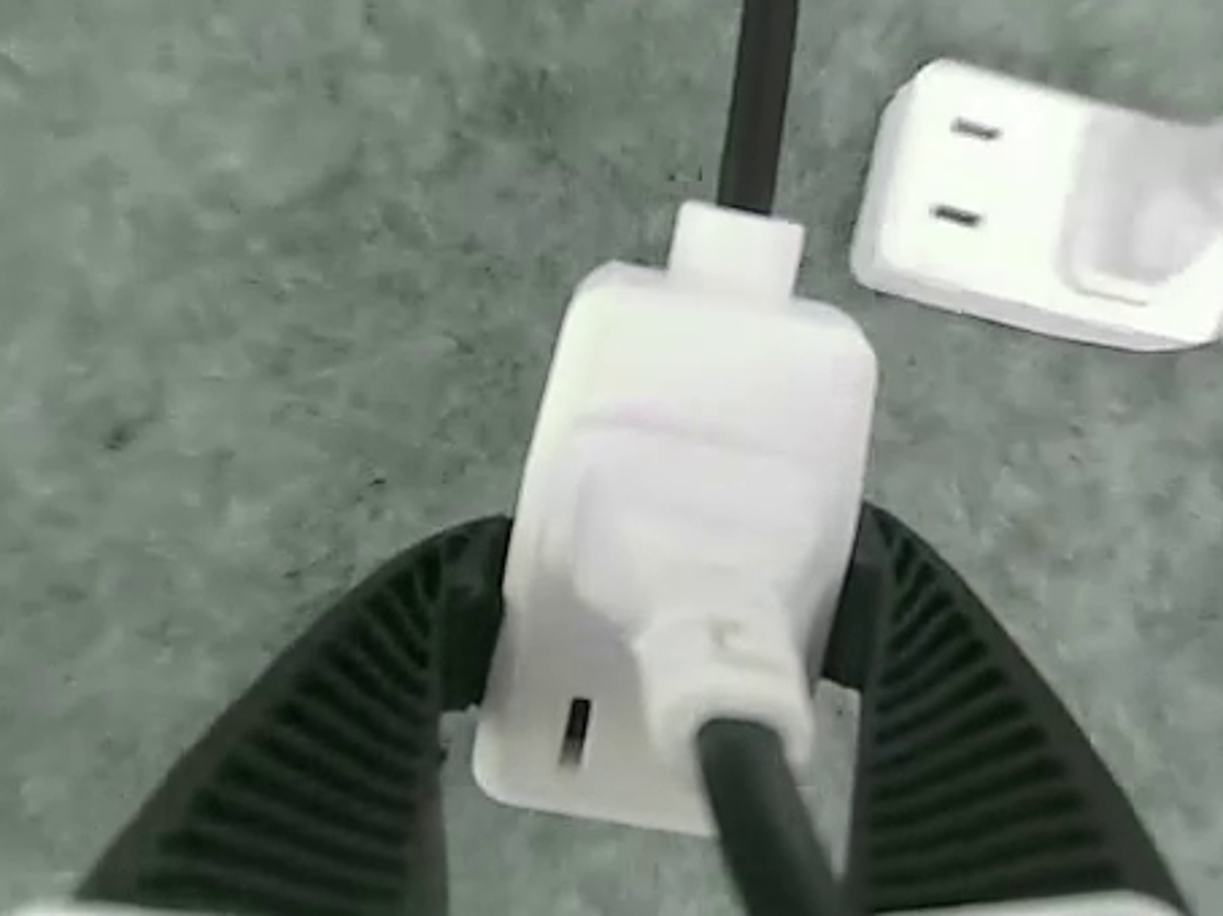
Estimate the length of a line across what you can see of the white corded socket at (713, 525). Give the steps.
Physical size ≈ 3.2 cm
Opposite edges: (522, 486), (848, 554)
Size in the image = √((848 − 522)² + (554 − 486)²) = 333 px
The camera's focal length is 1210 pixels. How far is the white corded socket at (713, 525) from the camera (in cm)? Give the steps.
Distance = focal length × physical size / size in the image = 1210 × 3.2 / 333 = 11.6 cm
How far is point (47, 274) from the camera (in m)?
0.165
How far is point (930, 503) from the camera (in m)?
0.176
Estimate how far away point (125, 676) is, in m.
0.162
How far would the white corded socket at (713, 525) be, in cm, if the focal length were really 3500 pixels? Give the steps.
Distance = focal length × physical size / size in the image = 3500 × 3.2 / 333 = 33.6 cm
